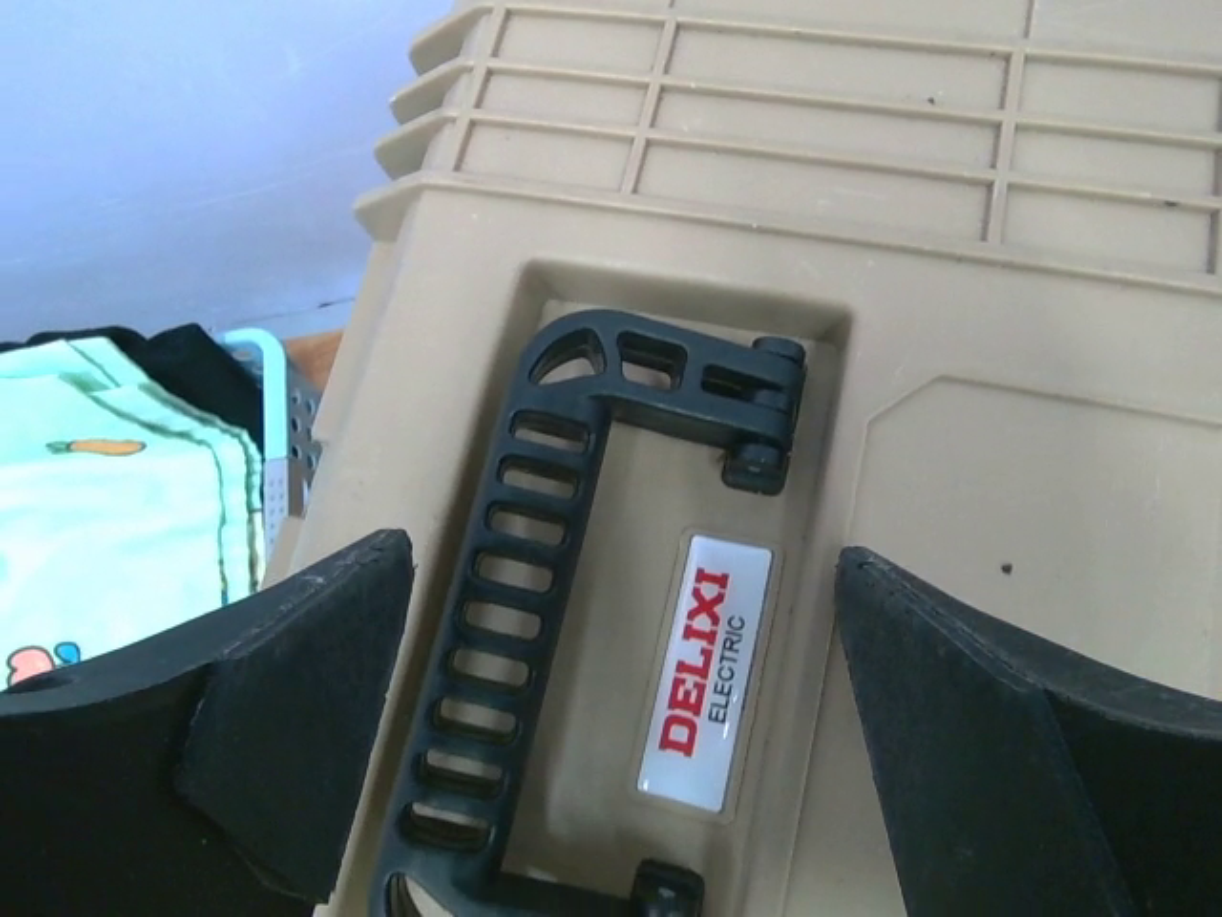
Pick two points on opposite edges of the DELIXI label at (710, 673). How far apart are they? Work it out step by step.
Real size ≈ 1.8 cm
Opposite edges: (666, 664), (748, 682)
Size in the image = sqrt((748 - 666)^2 + (682 - 664)^2) = 84 px
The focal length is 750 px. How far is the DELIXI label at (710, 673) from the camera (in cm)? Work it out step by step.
Depth = focal length * real size / size in the image = 750 * 1.8 / 84 = 16.1 cm
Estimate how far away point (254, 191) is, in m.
0.343
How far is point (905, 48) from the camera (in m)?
0.188
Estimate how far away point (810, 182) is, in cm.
17.5
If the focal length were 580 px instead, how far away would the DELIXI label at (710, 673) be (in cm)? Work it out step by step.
Depth = focal length * real size / size in the image = 580 * 1.8 / 84 = 12.4 cm
